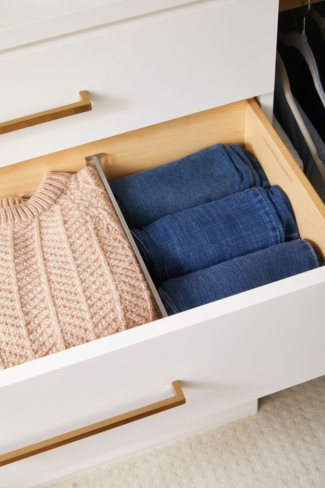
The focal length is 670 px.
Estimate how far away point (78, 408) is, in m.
0.882
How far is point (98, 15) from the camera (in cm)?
93.1
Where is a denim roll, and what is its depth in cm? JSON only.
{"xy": [216, 232], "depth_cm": 105.5}
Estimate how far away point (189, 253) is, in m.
1.051
